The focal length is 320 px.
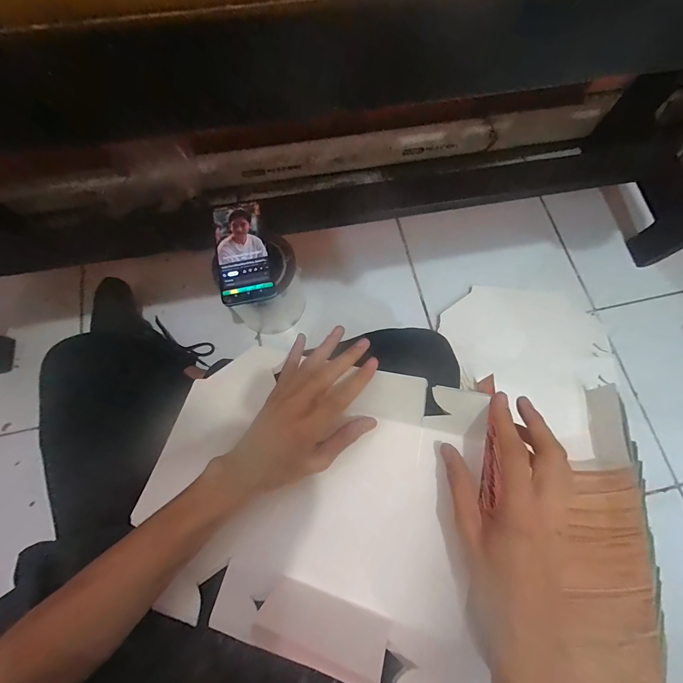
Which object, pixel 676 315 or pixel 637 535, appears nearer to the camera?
pixel 637 535

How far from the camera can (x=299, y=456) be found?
288mm

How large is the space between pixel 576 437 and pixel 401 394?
0.349 m

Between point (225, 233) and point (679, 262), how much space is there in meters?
0.820

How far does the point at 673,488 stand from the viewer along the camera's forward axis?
0.499m

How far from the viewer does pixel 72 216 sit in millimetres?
572

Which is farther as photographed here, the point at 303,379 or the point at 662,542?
the point at 662,542

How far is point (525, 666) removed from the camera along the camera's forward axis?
217 millimetres

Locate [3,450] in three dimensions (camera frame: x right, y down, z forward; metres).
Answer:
(-0.528, 0.170, 0.504)

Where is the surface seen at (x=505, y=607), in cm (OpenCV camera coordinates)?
(11.6, 18.8, 22.9)

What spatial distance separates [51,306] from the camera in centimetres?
61.7

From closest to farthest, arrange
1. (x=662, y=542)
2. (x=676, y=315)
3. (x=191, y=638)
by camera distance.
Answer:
(x=191, y=638) → (x=662, y=542) → (x=676, y=315)

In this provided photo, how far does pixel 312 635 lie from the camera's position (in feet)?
0.921

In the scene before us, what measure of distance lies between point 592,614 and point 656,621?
0.208ft

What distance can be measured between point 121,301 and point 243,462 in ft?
1.387

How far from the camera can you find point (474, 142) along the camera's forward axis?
25.50 inches

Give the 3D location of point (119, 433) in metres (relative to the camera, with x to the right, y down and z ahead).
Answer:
(-0.287, 0.119, 0.417)

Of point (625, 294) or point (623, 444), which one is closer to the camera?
point (623, 444)

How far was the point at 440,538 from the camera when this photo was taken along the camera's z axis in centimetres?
29.9

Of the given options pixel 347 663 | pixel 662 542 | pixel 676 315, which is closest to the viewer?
pixel 347 663

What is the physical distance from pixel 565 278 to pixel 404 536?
559 mm

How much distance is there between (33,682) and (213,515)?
5.81 inches

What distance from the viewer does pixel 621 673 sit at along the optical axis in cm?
37.8
